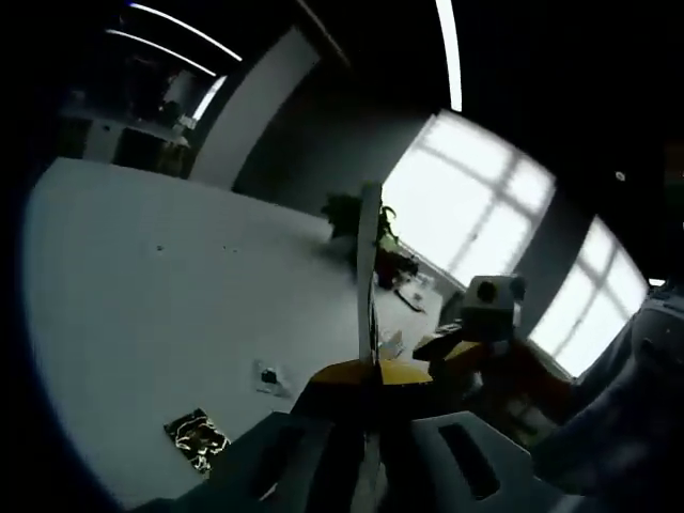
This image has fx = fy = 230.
Point <217, 118> has a depth from the camera of 1.65 m.
For point <368, 174> versus point <335, 249>, closer to the camera is point <335, 249>.
The distance between the lens and point <460, 161> is 2.25 m.
The photo places point <407, 141> at a depth of 2.39 m.
Depth-wise, of point <345, 271> and point <218, 420>, the nearer is point <218, 420>.
The distance separating point <335, 249> and point <345, 271> is roughly 0.25 m.
